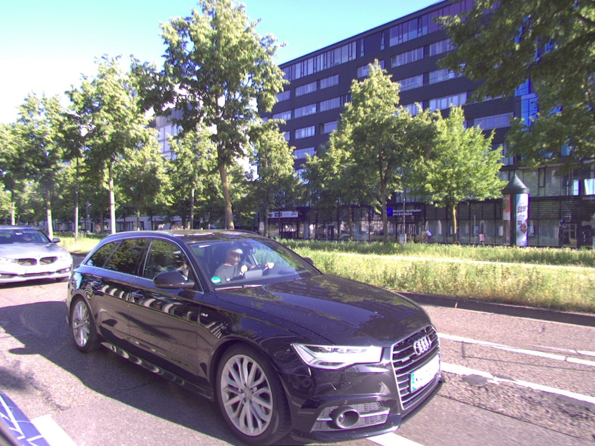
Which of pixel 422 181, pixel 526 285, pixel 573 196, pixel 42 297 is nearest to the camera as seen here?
pixel 526 285

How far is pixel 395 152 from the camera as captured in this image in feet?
66.9

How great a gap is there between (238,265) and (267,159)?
2521cm

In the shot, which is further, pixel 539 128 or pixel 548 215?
pixel 548 215

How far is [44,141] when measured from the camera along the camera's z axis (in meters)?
24.2

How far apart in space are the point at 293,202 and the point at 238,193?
8.97 meters

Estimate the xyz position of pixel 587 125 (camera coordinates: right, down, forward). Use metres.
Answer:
(11.81, -3.86, 15.03)

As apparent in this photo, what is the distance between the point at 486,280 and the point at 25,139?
99.0 ft

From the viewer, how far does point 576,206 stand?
3542 centimetres

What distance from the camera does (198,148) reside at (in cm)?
3451

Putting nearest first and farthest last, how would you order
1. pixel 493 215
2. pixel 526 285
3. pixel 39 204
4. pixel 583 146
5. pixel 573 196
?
pixel 526 285, pixel 583 146, pixel 573 196, pixel 493 215, pixel 39 204

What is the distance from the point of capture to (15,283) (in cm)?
875

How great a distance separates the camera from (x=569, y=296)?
6.37 meters

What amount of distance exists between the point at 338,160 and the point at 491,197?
12.7m

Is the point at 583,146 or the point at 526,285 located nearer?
the point at 526,285

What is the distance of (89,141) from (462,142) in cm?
2533

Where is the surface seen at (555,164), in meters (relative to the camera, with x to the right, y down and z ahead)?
(10.73, -2.35, 15.38)

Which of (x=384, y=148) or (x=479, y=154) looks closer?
(x=384, y=148)

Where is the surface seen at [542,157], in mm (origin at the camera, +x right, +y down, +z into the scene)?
(10703, -2763, 16132)

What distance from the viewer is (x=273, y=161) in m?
29.5

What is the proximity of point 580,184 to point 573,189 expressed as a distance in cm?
68

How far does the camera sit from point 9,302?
7.46m

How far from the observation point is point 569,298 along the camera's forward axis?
607cm
